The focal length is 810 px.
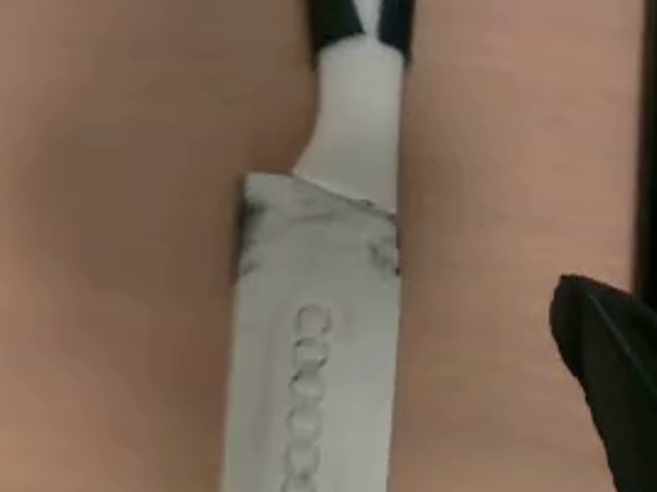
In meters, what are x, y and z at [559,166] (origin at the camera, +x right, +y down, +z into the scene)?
(0.071, -0.024, 0.271)

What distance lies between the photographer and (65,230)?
0.24m

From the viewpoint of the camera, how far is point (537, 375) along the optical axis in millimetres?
250

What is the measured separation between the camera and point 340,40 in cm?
25.5

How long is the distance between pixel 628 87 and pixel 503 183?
0.178ft

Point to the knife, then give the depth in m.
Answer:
(311,441), 0.220 m

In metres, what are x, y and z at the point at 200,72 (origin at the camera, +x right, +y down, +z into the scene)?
(-0.042, -0.056, 0.265)

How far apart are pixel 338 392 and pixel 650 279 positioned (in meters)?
0.10

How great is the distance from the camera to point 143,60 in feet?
0.86

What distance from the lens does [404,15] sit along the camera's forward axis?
26.4cm

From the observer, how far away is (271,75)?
10.52 inches

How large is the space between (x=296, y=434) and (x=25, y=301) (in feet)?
0.30

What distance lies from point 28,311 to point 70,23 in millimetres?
99

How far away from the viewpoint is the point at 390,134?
0.832ft

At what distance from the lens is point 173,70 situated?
26.3 centimetres
